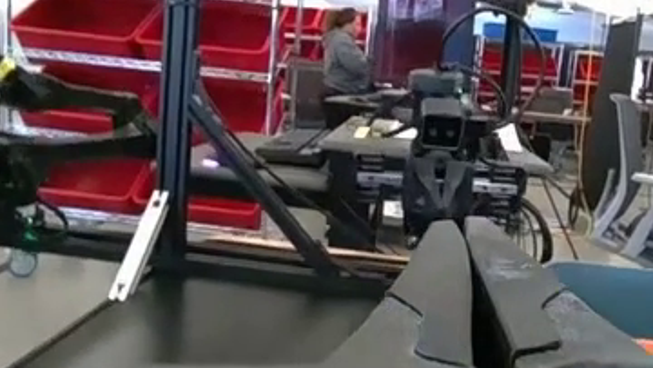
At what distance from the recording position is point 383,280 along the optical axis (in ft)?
2.564

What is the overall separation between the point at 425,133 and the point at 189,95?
1.065ft

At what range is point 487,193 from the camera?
63.1 centimetres

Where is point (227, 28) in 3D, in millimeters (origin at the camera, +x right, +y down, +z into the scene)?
(-420, -677, 2578)

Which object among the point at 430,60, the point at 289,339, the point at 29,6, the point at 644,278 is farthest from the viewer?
the point at 29,6

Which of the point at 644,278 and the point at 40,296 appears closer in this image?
the point at 644,278

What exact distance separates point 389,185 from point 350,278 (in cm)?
20.0

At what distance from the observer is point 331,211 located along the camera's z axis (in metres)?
1.168

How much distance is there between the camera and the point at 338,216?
1.162m

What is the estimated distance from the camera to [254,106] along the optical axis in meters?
2.568

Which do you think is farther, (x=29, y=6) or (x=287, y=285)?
(x=29, y=6)

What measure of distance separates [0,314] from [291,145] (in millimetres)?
757

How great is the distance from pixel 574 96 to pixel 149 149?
5.374 meters

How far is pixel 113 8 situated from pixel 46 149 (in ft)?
6.646

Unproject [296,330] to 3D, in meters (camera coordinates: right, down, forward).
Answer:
(-0.031, 0.162, 0.672)

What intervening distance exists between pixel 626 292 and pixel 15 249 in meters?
0.778

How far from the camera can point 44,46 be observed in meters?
2.652

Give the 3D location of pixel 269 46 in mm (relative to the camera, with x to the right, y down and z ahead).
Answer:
(-234, -584, 2502)

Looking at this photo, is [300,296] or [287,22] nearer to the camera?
[300,296]

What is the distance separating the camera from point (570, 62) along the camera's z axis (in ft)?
17.550

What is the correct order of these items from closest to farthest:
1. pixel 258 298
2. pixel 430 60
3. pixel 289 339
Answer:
1. pixel 289 339
2. pixel 258 298
3. pixel 430 60

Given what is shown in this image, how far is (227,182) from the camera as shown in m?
1.186

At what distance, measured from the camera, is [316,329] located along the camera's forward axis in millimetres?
680
